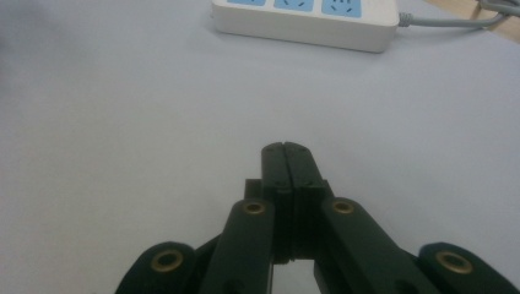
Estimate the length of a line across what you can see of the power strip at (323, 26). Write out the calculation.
Physical size ~ 16.2 cm
Edge pixels: (215, 26), (396, 26)
Size in pixels = 396 - 215 = 181 px
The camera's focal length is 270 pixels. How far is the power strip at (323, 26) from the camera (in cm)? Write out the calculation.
Distance from the camera = focal length * physical size / size in pixels = 270 * 16.2 / 181 = 24.2 cm
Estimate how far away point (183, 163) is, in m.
0.18
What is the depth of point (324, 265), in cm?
7.2
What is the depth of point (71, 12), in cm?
27.4
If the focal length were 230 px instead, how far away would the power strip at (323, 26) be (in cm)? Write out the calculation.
Distance from the camera = focal length * physical size / size in pixels = 230 * 16.2 / 181 = 20.6 cm
